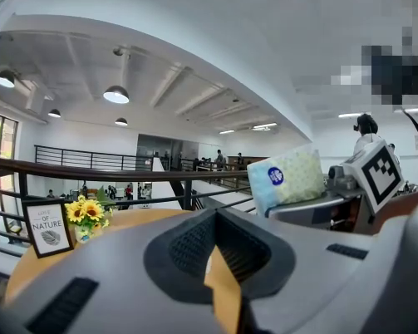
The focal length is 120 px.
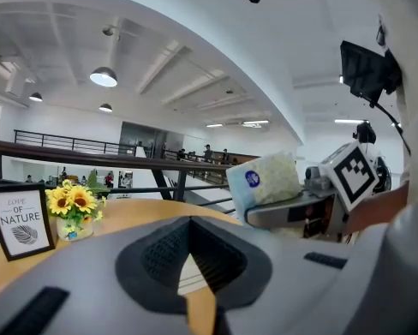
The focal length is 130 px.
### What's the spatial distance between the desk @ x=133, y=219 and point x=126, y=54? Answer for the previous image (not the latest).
9.7 ft

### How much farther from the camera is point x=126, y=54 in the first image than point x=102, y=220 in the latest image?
4.1 ft

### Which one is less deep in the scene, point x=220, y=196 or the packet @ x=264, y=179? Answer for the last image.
The packet @ x=264, y=179

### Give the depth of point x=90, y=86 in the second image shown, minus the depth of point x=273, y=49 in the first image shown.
4.1 ft

